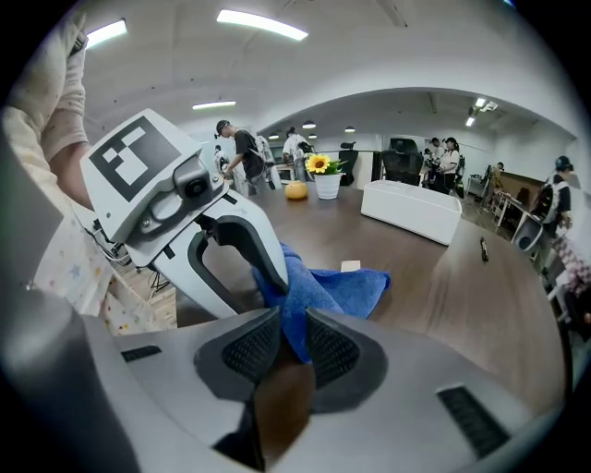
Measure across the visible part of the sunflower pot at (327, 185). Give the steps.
Real span ≈ 9.0 cm
Edge pixels: (316, 186), (339, 186)
Span in the image = 339 − 316 = 23 px
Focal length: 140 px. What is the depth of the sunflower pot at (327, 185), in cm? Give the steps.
Depth = focal length × real span ÷ span in the image = 140 × 9.0 ÷ 23 = 54.8 cm
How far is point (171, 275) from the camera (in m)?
0.09
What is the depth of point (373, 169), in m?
2.18
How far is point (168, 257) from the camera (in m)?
0.09
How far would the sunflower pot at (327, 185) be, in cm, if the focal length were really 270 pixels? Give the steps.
Depth = focal length × real span ÷ span in the image = 270 × 9.0 ÷ 23 = 105.7 cm
